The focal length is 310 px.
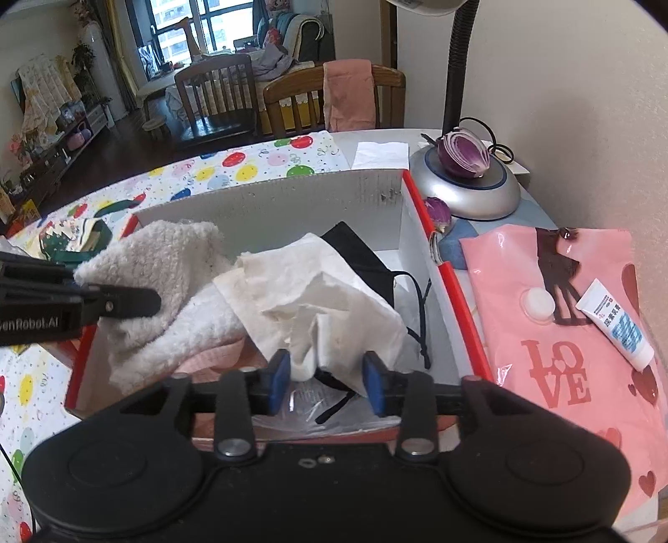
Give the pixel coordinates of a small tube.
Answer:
[618,326]

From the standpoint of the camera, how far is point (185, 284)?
0.18 metres

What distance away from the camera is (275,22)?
2746mm

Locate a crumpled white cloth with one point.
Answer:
(317, 296)

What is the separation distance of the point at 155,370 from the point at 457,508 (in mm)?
160

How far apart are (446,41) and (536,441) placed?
0.81 metres

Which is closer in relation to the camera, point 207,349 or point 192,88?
point 207,349

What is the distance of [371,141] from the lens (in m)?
0.51

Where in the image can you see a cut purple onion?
(464,154)

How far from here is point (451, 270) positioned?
192mm

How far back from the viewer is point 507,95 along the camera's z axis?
1.398 ft

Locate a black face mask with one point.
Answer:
(368,259)

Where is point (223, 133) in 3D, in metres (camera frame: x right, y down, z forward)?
(-0.515, -0.749, 1.350)

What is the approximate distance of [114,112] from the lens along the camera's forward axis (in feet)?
10.59

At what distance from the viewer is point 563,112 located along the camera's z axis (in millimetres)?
312

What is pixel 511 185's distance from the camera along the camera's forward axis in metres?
0.37

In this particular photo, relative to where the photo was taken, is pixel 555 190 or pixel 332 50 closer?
pixel 555 190

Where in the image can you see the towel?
(167, 284)

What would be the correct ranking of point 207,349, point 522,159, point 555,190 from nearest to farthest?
point 207,349
point 555,190
point 522,159

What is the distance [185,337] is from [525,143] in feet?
1.90

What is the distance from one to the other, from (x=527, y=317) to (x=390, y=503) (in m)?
0.29

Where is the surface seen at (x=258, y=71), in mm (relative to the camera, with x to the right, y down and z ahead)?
(-392, -1212, 1429)
